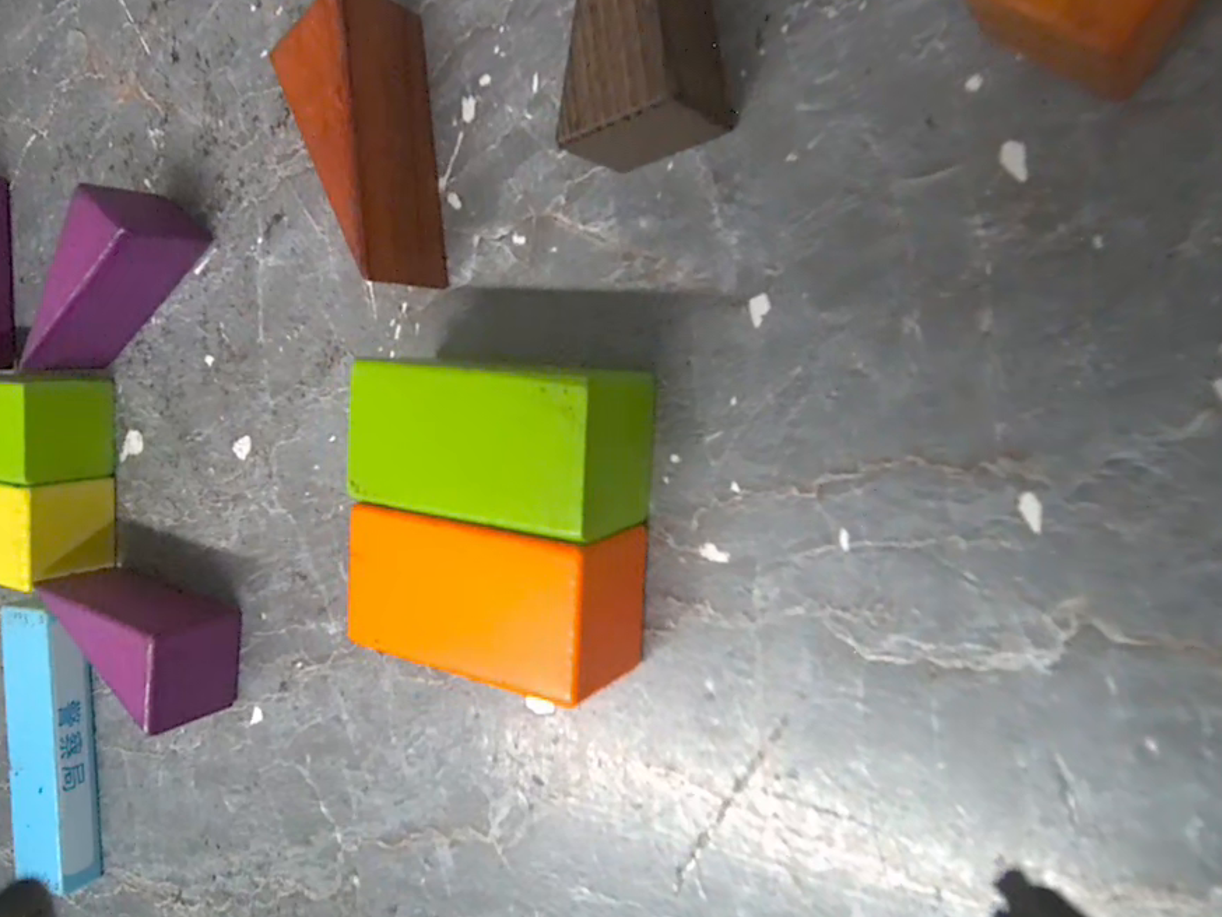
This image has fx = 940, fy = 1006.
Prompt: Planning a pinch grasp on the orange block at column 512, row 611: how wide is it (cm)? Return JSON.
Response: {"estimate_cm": 2.9}

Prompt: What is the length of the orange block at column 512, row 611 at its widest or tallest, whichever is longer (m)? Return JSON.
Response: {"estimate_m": 0.064}

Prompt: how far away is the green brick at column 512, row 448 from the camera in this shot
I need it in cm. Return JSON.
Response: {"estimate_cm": 18.6}

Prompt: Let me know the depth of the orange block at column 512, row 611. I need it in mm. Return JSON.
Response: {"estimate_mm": 186}

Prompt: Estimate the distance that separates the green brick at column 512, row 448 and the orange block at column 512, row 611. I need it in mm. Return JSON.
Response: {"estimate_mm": 30}

